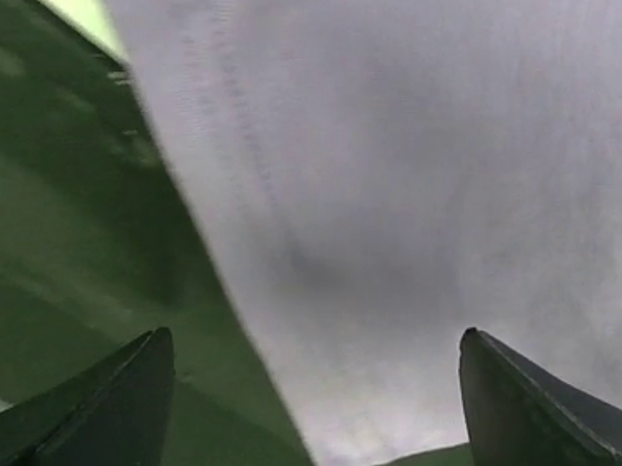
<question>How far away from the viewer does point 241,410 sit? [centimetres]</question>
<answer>About 18cm from the camera.</answer>
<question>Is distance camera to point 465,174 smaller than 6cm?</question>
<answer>Nope</answer>
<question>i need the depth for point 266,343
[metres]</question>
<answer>Roughly 0.17m.</answer>
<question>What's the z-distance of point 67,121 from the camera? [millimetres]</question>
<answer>I'd say 135mm.</answer>
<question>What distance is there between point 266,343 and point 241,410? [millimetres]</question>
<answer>Looks like 28mm.</answer>
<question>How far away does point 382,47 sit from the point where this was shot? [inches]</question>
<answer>I'd estimate 5in.</answer>
